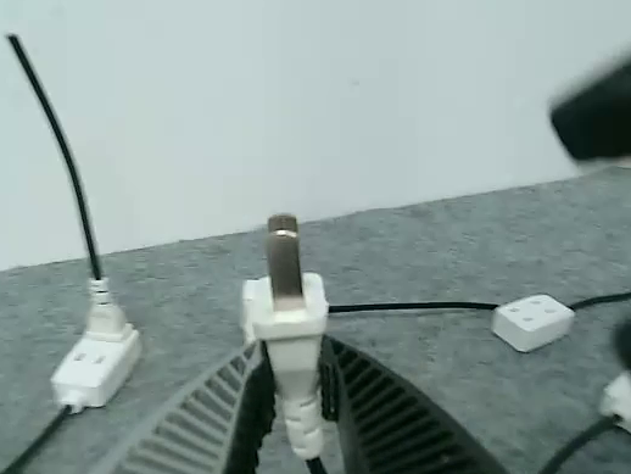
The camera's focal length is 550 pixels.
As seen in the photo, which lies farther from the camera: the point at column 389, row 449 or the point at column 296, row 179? the point at column 296, row 179
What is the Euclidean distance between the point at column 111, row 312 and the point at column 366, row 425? about 253 millimetres
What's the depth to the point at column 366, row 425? about 92 millimetres
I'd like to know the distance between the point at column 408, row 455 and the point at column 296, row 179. about 429 millimetres
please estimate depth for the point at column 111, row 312 about 313 millimetres
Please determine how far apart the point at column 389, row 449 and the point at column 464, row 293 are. about 351 millimetres
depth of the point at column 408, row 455 about 85 millimetres
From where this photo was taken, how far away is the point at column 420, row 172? about 564 millimetres
